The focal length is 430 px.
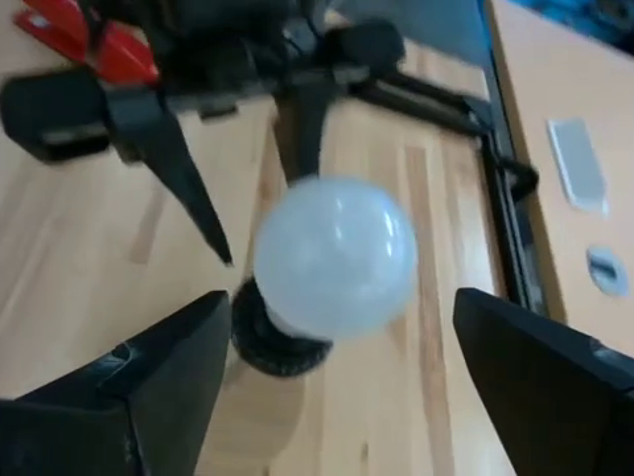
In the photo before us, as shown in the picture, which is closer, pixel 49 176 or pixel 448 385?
pixel 49 176

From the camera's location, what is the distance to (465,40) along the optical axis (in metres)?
0.90

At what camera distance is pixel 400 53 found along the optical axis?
219mm

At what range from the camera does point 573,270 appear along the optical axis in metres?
0.61

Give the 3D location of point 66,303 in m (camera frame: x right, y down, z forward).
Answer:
(-0.216, 0.056, 0.369)

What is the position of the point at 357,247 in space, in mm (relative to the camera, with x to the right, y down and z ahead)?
(13, 3, 137)

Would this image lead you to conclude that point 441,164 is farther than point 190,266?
Yes

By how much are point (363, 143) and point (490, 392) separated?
519 mm

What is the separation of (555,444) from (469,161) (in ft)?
2.04

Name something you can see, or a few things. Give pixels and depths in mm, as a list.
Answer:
- bulb [332, 258]: 136 mm

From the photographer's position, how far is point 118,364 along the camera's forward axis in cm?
6.7

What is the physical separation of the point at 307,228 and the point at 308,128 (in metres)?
0.09

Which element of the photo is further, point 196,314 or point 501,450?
point 501,450

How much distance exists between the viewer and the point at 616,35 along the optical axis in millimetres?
2907

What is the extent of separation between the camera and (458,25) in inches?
36.07

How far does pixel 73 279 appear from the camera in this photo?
37.9 centimetres

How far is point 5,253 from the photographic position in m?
0.37
